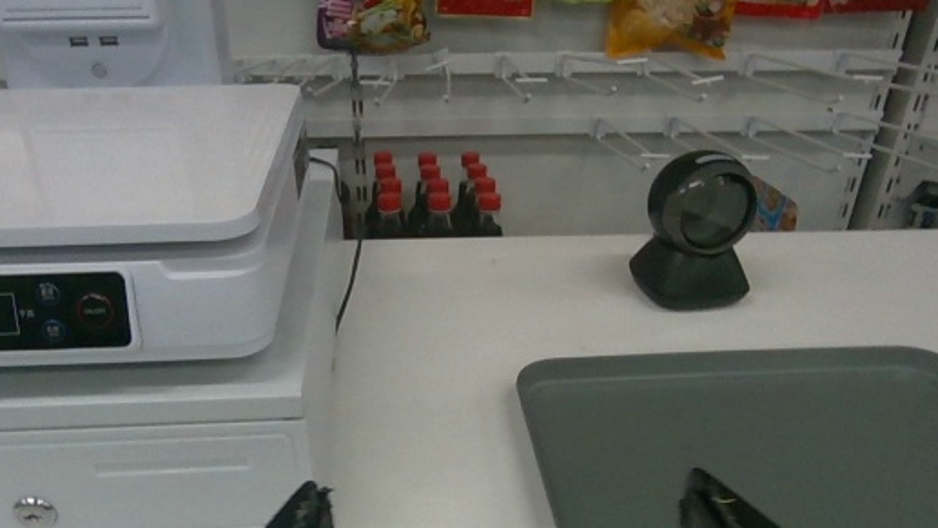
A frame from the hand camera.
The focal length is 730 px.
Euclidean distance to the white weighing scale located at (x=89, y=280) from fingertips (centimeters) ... 29.0
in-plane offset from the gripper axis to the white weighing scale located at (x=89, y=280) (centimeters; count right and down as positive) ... [-16.5, 7.8]
